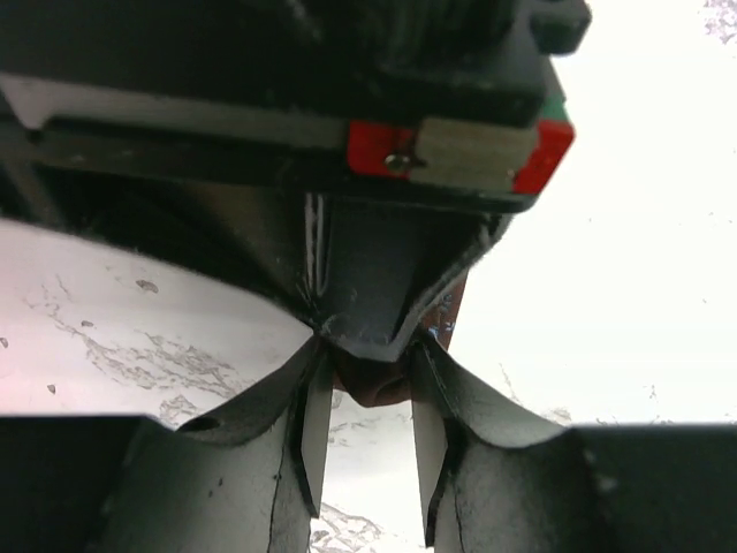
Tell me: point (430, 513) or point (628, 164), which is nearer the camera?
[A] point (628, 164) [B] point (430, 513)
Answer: B
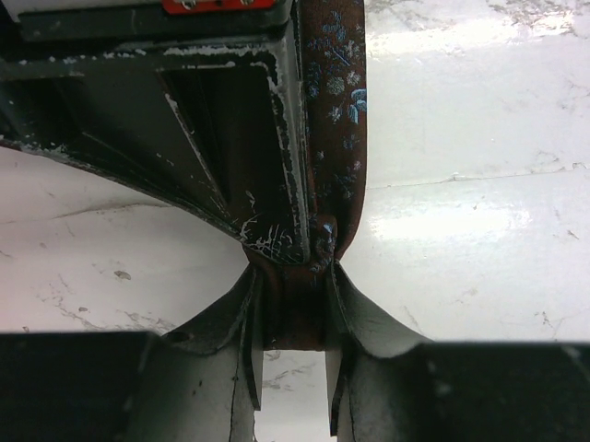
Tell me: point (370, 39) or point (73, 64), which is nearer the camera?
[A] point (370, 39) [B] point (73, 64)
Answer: B
